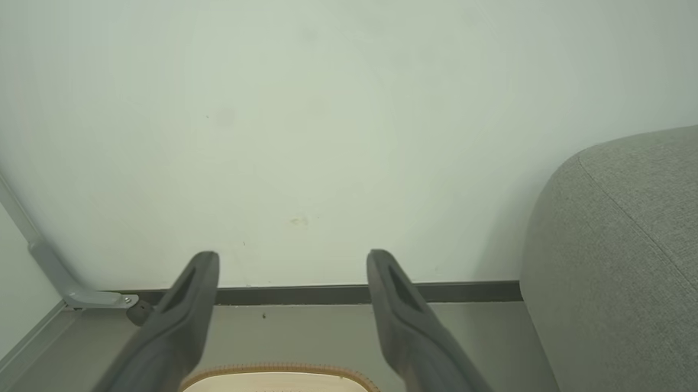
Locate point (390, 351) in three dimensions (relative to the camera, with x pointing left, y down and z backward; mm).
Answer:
(-10, 38, -87)

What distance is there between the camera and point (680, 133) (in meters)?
0.442

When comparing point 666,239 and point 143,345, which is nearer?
point 143,345

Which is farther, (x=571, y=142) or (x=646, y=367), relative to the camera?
(x=571, y=142)

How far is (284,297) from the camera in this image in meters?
0.761

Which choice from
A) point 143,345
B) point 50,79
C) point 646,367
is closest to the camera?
point 143,345

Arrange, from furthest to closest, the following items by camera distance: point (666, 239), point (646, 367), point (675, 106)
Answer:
point (675, 106) > point (666, 239) > point (646, 367)

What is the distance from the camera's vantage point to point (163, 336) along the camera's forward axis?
0.072m

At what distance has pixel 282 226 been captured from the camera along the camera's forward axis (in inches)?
27.10

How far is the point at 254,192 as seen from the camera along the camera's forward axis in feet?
2.174

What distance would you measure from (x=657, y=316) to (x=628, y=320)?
0.091ft

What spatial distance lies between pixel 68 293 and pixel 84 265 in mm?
73

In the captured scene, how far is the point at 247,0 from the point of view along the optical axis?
52.7 centimetres

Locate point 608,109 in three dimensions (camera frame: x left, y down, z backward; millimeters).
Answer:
(-337, -111, -529)

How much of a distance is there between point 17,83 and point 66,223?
298 mm

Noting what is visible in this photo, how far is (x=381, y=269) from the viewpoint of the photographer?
0.328ft

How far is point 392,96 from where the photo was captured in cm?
56.0

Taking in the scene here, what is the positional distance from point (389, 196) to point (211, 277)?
547 mm

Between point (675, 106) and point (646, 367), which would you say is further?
point (675, 106)

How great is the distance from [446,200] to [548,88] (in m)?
0.202

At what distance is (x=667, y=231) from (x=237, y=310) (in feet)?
2.349

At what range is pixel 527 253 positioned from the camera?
1.799ft

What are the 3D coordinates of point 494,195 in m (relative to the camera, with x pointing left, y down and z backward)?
(-0.225, 0.001, -0.607)
